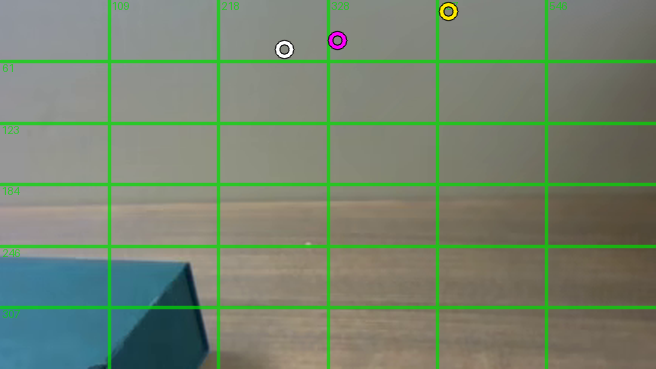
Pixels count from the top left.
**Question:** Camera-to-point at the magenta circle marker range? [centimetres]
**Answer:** approximately 57.1 centimeters

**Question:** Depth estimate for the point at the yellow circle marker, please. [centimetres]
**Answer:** approximately 54.3 centimeters

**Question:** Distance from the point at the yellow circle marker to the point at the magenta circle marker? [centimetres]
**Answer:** approximately 12.7 centimeters

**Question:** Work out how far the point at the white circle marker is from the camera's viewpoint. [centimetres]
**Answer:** approximately 58.3 centimeters

